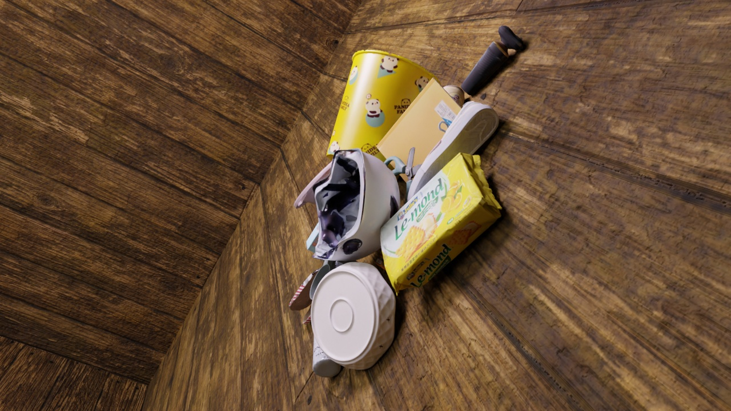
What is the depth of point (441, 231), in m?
0.872
